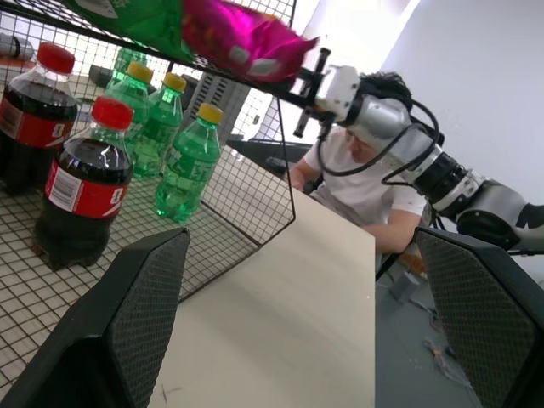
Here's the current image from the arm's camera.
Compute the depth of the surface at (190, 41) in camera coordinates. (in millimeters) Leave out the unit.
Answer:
228
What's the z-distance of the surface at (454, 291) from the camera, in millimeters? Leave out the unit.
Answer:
82
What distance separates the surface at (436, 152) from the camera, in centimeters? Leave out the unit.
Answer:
39.8
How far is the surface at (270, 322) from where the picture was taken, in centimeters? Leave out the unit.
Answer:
37.0
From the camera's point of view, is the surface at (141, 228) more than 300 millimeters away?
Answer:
Yes.
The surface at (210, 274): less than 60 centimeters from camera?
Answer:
Yes.
